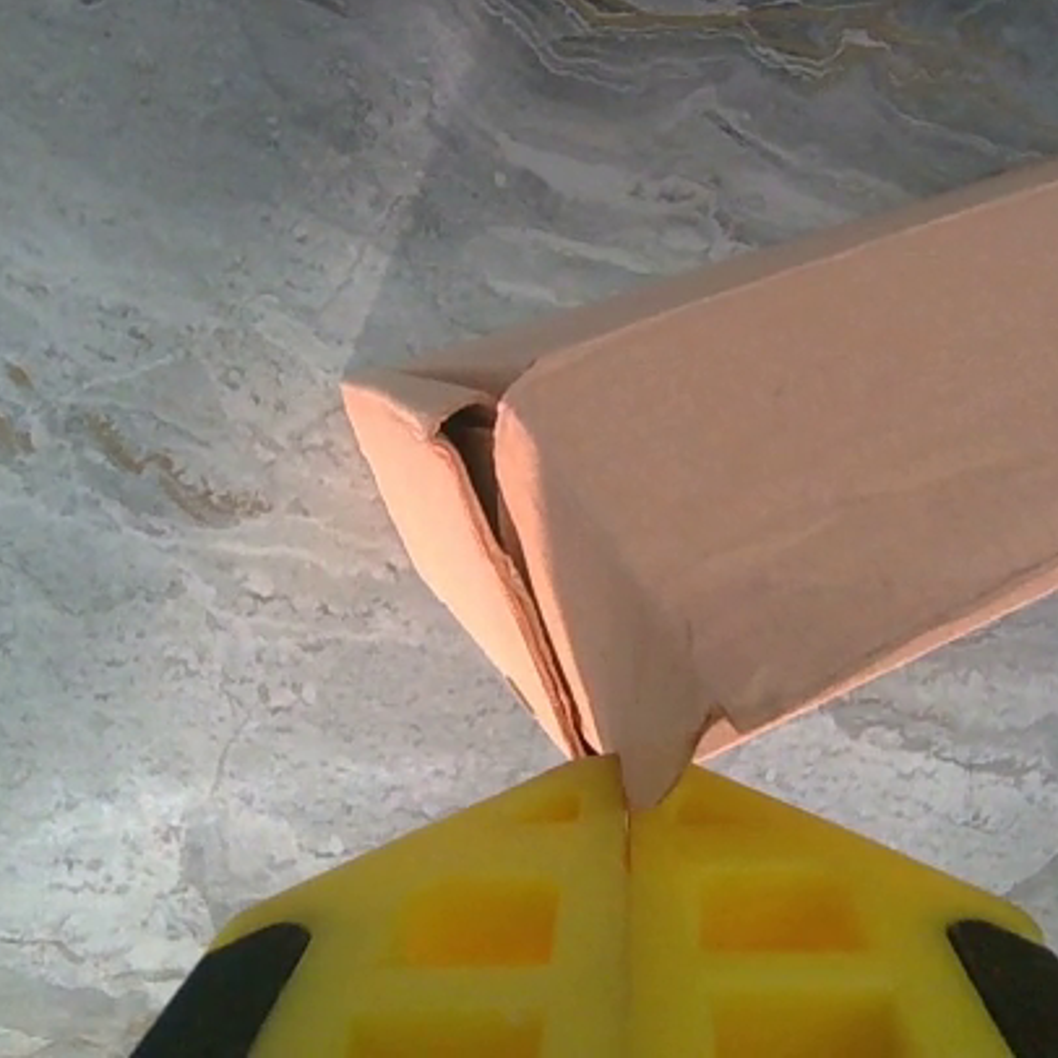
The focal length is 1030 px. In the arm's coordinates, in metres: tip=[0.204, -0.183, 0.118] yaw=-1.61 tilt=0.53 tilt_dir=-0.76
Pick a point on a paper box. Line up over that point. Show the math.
Paper box: at (934, 407)
Where the gripper would land: (417, 594)
Offset right in the image ≈ 0.032 m
Offset up in the image ≈ 0.036 m
Image right, in the arm's axes = (cos(yaw), sin(yaw)) = (cos(-1.61), sin(-1.61)) = (-0.039, -0.999)
Image up, in the arm's axes = (-sin(yaw), cos(yaw)) = (0.999, -0.039)
Move = offset right · image right + offset up · image up = 0.032 · (-0.039, -0.999) + 0.036 · (0.999, -0.039) = (0.035, -0.033) m
Target = tip + move = (0.204, -0.183) + (0.035, -0.033) = (0.239, -0.216) m
Length of the move = √(0.035² + (-0.033)²) = 0.048 m
Lined up to begin with (within 0.02 m)? 0.048 ≥ 0.02, so no
